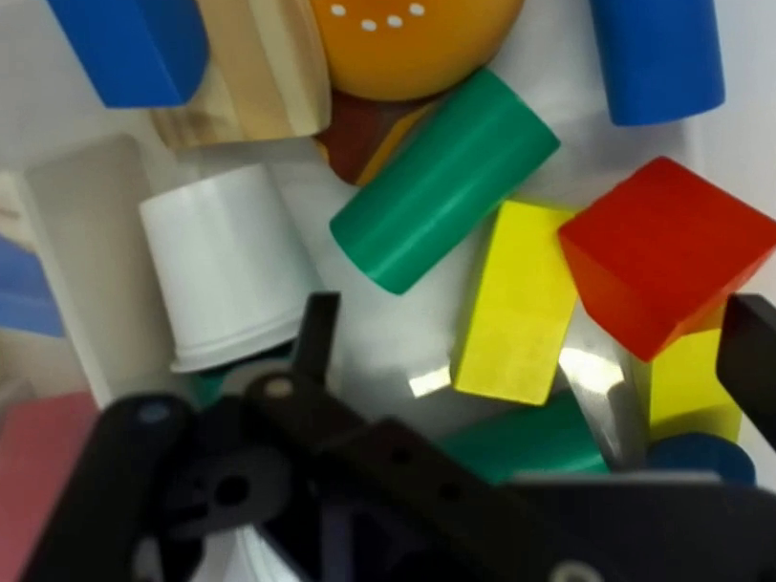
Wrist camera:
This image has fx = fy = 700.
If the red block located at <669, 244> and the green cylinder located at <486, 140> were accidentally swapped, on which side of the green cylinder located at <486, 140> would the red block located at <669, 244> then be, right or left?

Left

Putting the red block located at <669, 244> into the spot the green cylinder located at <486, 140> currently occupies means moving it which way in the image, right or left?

Left

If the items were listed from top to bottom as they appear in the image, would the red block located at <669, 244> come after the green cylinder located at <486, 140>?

Yes

